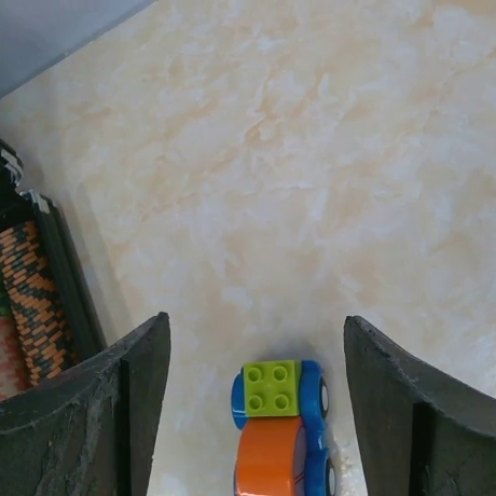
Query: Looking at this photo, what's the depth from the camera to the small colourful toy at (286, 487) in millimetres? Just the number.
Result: 243
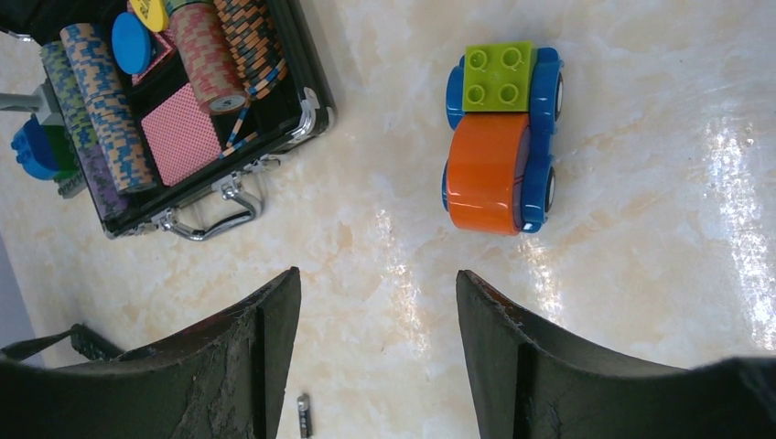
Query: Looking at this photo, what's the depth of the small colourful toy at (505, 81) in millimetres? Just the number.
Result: 190
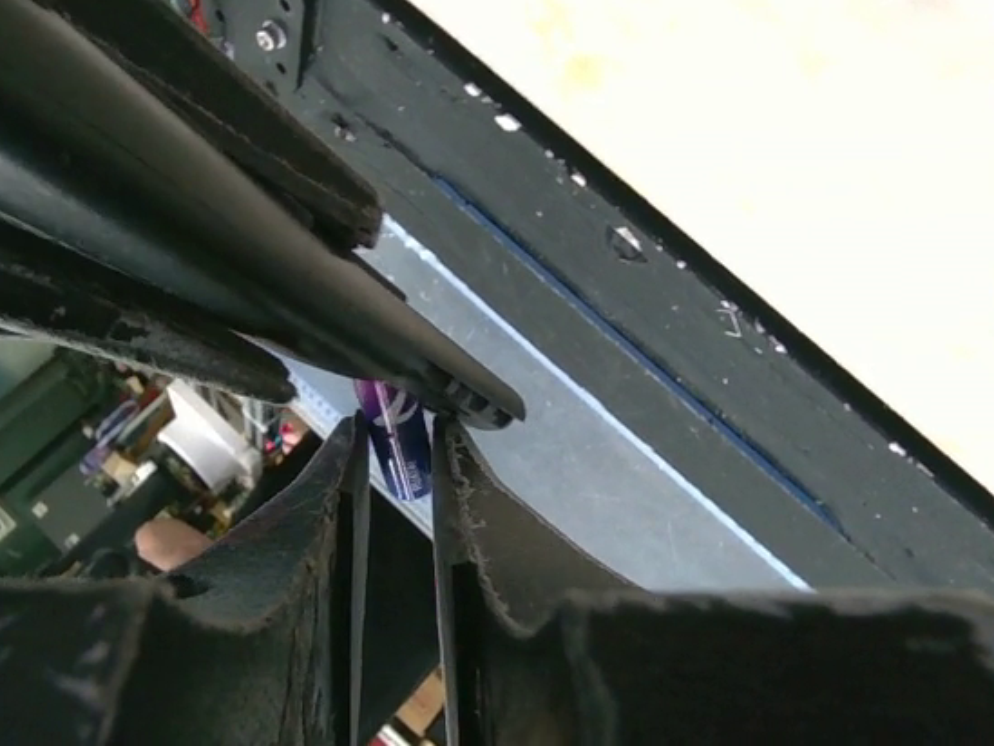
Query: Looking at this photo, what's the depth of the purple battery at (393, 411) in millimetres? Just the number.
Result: 135
